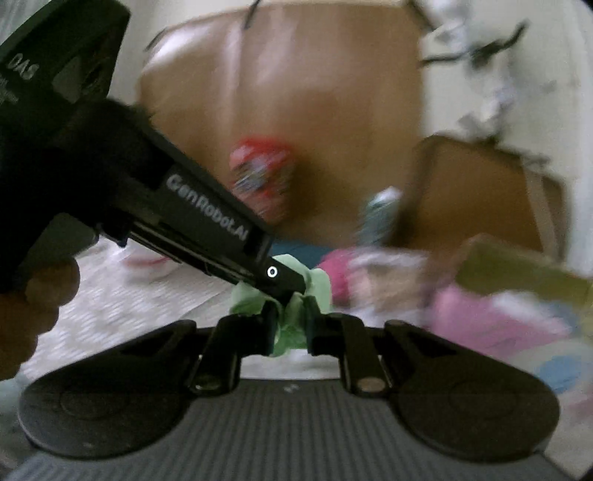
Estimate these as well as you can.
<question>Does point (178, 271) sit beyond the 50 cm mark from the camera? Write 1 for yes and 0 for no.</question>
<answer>0</answer>
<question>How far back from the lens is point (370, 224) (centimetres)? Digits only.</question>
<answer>47.1</answer>
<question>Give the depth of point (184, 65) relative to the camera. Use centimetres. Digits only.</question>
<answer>58.4</answer>
